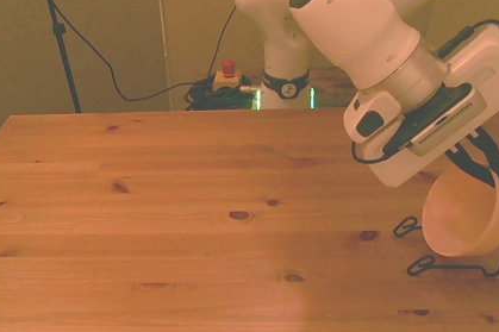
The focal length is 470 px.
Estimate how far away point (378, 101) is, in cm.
51.2
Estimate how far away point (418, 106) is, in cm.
51.4
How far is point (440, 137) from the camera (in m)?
0.537
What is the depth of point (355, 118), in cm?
53.9
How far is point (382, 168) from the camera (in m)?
0.561
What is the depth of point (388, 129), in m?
0.531
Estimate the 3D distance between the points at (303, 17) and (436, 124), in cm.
19.5
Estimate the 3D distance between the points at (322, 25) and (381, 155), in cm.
17.4
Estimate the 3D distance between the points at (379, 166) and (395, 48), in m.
0.145
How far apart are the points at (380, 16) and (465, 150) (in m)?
0.195
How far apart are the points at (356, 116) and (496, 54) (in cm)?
15.2
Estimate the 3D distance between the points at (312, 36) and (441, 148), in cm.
19.9
